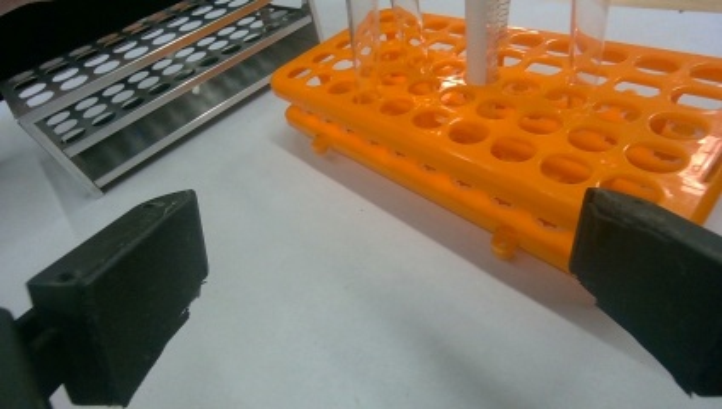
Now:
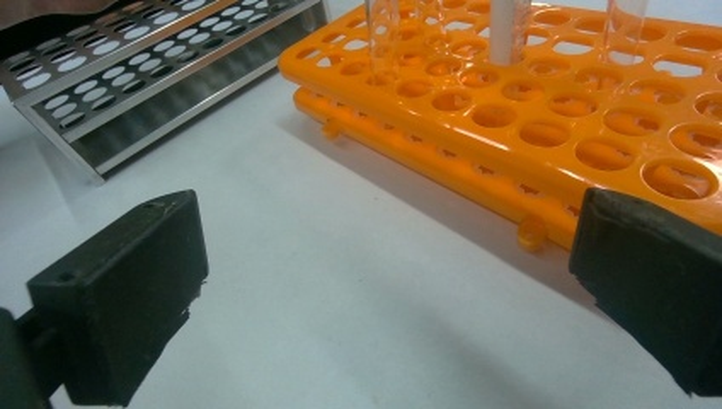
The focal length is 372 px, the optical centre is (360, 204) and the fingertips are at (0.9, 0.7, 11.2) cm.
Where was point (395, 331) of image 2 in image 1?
[378, 335]
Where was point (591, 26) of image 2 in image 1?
[562, 48]
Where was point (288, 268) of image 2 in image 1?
[278, 276]
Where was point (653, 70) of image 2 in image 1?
[614, 91]
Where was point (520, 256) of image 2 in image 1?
[494, 263]
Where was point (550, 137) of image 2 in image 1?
[519, 153]
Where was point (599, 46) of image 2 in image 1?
[566, 68]
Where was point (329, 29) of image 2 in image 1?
[319, 50]
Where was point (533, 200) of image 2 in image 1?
[506, 211]
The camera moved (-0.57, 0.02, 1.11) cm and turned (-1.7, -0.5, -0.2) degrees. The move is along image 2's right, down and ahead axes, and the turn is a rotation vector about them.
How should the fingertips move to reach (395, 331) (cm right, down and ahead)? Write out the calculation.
In image 1: (378, 335)
Lens distortion: small, but the shift is too small to rely on once the turn is undone
Depth by eye ≈ 15.5 cm
Right of the camera = (x − centre x) × depth / focal length = (395 − 360) × 15.5 / 372 = 1.5 cm
Down from the camera = (y − centre y) × depth / focal length = (331 − 204) × 15.5 / 372 = 5.3 cm
Offset = (right, down, depth) − fingertips = (1.5, 5.3, 15.5) − (0.9, 0.7, 11.2) = (0.6, 4.6, 4.3) cm
Is that point where the fingertips would close? no
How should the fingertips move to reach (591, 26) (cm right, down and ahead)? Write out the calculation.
In image 1: (562, 48)
Lens distortion: small
With the camera's turn undone = (562, 48) rotated by (1.7, 0.5, 0.2) degrees = (569, 35)
Parallax in x = 569 − 591 = -22 px
Pixels from centre = 569 − 360 = 209 px
Depth = (focal length × move right − pixels from centre × move ahead) / parallax = (372 × (-0.57) − 209 × 1.11) / (-22) = (-212.04 − 231.99) / (-22) = -444.03 / (-22) = 20.2 cm
Right of the camera ≈ 12.7 cm
Down from the camera ≈ -9.8 cm
Offset = (right, down, depth) − fingertips = (12.7, -9.8, 20.2) − (0.9, 0.7, 11.2) = (11.8, -10.5, 9.0) cm
Is that point where the fingertips would close? no
